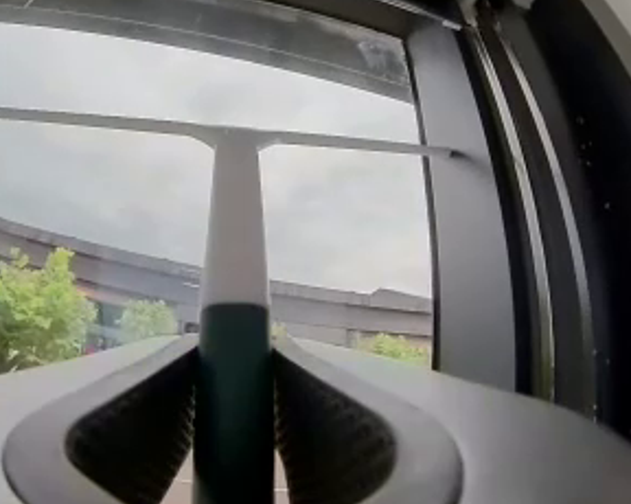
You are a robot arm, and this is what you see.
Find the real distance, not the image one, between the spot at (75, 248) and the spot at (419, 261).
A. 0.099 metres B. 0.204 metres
B.
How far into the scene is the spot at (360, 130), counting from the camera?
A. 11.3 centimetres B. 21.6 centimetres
B.
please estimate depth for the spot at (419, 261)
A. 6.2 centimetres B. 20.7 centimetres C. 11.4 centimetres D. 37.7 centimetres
B.
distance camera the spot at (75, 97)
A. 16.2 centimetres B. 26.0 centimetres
A.
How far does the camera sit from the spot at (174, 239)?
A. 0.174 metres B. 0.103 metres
A.
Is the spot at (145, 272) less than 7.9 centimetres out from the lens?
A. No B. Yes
A.
